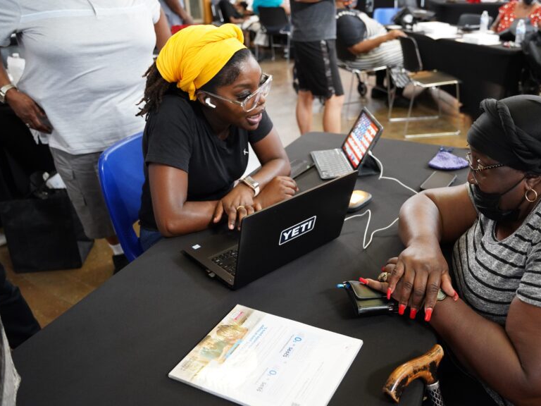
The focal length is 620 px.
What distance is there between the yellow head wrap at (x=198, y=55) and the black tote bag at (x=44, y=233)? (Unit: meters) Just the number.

1.36

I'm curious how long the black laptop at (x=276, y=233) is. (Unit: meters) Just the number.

0.39

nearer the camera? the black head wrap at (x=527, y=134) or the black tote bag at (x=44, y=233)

black head wrap

